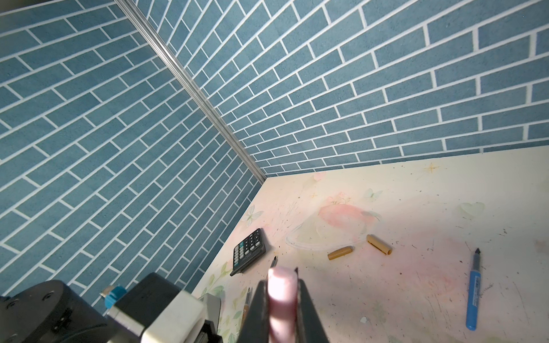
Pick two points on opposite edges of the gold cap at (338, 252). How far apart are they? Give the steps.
Actual span ≈ 6.4 cm
Edges: (328, 257), (353, 247)
Span in pixels = √((353 − 328)² + (257 − 247)²) = 27 px
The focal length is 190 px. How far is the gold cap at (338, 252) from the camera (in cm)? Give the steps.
Depth = focal length × actual span ÷ span in pixels = 190 × 6.4 ÷ 27 = 45.0 cm
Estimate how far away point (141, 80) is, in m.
0.662
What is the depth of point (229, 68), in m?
0.633
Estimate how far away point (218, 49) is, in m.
0.604
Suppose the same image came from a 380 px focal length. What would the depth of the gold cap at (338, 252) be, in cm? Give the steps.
Depth = focal length × actual span ÷ span in pixels = 380 × 6.4 ÷ 27 = 90.1 cm
